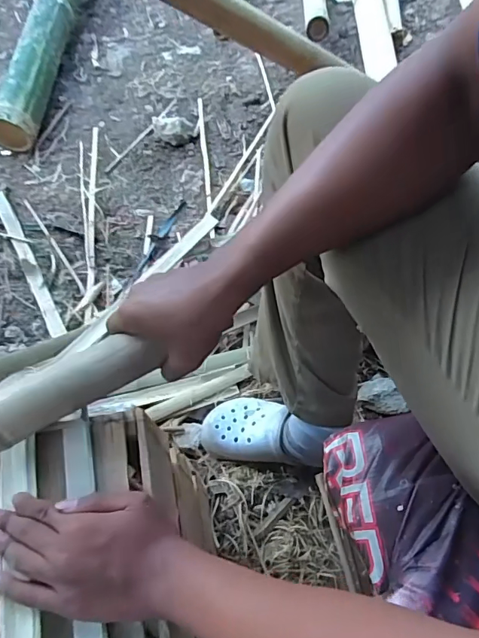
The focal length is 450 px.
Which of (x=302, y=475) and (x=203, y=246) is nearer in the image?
(x=302, y=475)

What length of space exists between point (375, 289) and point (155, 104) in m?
1.016

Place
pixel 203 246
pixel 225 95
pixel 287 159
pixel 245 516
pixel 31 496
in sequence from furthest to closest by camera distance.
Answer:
pixel 225 95 → pixel 203 246 → pixel 245 516 → pixel 287 159 → pixel 31 496

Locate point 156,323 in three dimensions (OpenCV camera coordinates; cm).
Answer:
(-7.0, 1.1, 42.5)

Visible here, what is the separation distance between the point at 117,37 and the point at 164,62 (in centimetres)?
18.1

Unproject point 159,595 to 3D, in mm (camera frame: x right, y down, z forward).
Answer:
(-63, 216, 328)

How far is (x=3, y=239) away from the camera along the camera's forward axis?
1.077 metres

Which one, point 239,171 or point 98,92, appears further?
point 98,92

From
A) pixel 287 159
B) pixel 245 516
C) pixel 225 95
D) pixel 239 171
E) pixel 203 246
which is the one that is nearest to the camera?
pixel 287 159

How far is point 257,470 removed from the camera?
0.731 meters

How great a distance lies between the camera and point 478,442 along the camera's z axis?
0.379 metres

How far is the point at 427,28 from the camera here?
127.9 cm

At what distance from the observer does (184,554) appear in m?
0.346

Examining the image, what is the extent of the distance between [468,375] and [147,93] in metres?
1.158

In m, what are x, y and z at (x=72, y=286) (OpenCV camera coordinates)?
(-0.327, -0.047, 1.020)

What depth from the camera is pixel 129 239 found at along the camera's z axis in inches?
42.22

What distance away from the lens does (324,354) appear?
0.591m

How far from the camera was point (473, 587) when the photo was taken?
0.386 metres

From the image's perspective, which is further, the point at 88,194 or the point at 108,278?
the point at 88,194

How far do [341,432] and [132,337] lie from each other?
281 mm

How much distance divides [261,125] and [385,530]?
1029mm

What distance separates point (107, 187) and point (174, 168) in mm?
154

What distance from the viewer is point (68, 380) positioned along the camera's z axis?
0.426 m
